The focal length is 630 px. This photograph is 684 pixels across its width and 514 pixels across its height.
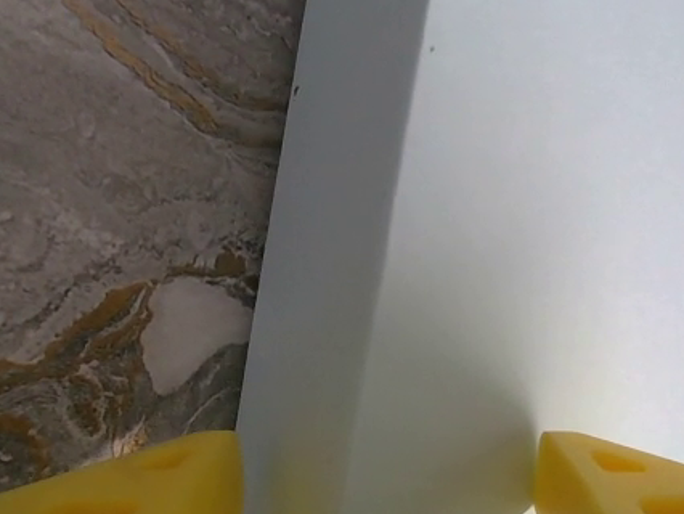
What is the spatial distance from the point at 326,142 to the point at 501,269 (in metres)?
0.031

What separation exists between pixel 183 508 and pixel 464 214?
48mm

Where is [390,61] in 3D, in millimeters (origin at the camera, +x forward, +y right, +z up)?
(78, 6, 25)

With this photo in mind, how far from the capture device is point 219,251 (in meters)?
0.110

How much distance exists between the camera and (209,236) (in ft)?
0.358

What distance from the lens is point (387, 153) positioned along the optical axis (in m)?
0.077

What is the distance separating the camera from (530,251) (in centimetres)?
8.6

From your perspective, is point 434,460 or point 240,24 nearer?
point 434,460

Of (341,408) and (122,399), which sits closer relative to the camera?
(341,408)

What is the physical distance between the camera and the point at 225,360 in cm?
11.4

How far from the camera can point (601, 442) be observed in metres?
0.083

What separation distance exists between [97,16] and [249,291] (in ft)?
0.166

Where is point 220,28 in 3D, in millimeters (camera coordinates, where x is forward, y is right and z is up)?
(105, -20, 38)

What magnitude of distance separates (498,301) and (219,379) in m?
0.054

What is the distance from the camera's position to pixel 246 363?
4.56 inches

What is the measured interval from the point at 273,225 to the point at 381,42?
38 millimetres

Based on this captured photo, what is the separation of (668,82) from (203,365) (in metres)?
0.089

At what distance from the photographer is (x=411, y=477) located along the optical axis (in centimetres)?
8.3

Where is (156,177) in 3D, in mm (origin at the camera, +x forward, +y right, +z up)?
(103, -30, 13)

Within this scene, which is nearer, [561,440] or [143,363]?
[561,440]

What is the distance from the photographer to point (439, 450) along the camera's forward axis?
8.4 cm
